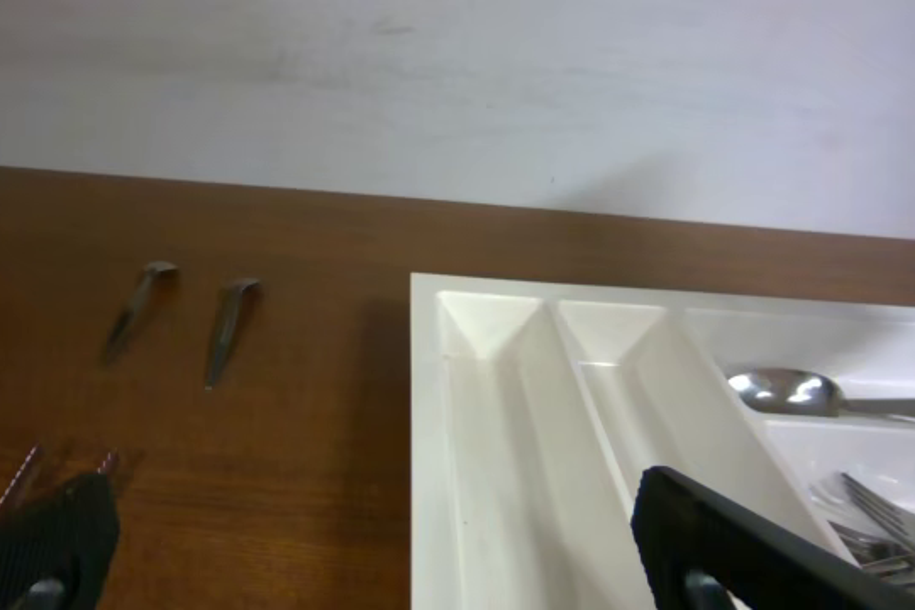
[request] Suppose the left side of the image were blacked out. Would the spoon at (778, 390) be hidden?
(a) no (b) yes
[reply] (a) no
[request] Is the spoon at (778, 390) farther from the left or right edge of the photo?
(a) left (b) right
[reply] (a) left
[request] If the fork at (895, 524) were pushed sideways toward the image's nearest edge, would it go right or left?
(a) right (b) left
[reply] (a) right
